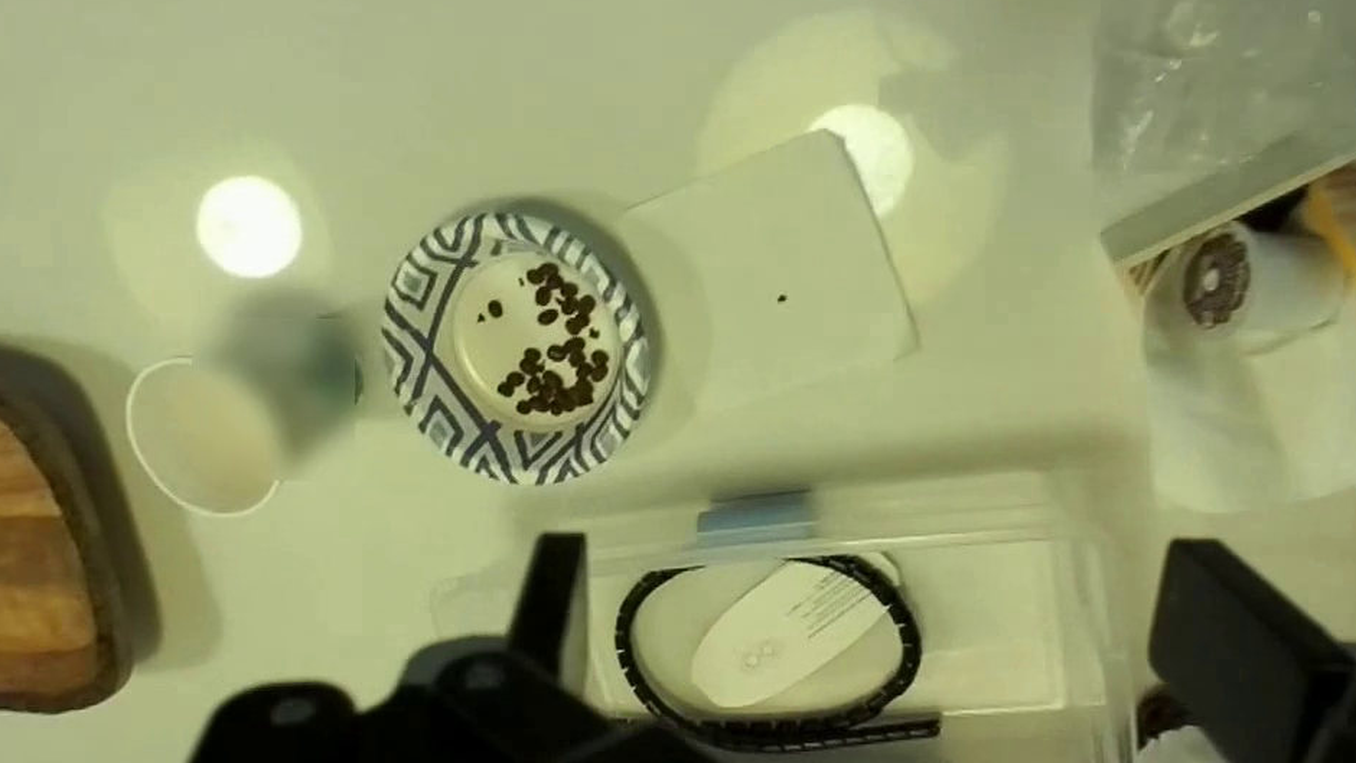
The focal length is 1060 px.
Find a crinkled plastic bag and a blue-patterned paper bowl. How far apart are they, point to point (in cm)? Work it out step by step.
Crinkled plastic bag: at (1326, 42), depth: about 43.3 cm
Blue-patterned paper bowl: at (518, 345), depth: about 59.7 cm
Difference in the image plane: about 36.9 cm
Depth difference = 59.7 - 43.3 = 16.4 cm
Straight-line distance = sqrt(difference in the image plane^2 + depth difference^2) = sqrt(36.9^2 + 16.4^2) = 40.4 cm
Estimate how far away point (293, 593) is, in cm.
72.1
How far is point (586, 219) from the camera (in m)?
0.560
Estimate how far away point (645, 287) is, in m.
0.567
